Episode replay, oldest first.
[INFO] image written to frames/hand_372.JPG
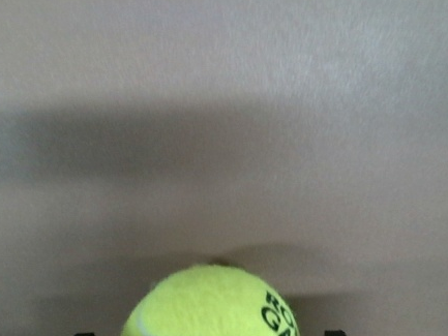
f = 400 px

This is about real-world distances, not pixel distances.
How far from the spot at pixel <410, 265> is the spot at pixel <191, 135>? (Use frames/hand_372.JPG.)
That's roughly 10.5 centimeters.

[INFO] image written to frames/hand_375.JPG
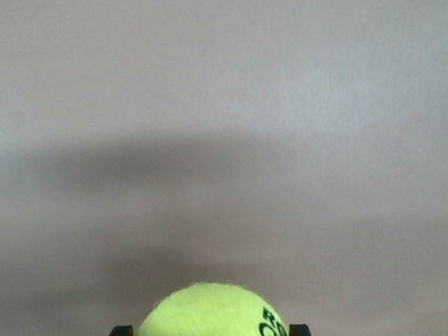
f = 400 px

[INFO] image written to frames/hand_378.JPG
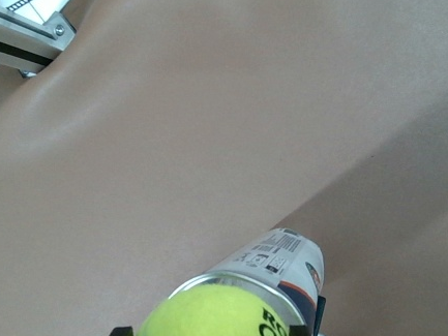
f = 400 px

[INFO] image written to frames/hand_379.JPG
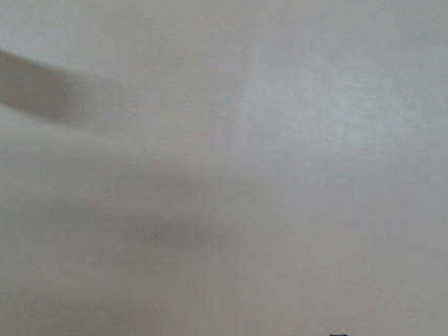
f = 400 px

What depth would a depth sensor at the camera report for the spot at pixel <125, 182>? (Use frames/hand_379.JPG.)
Roughly 60.0 centimeters from the viewpoint.

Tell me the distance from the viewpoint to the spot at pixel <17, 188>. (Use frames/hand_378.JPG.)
Roughly 46.0 centimeters from the viewpoint.

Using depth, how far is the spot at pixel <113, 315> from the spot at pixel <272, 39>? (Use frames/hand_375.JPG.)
About 20.5 centimeters apart.

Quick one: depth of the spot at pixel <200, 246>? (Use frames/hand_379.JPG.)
Roughly 60.0 centimeters from the viewpoint.

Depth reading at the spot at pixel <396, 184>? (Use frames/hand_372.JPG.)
15.6 centimeters.

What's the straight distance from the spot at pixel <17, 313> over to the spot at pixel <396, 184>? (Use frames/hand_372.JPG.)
My estimate is 16.6 centimeters.

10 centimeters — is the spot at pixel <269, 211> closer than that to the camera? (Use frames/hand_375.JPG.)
no

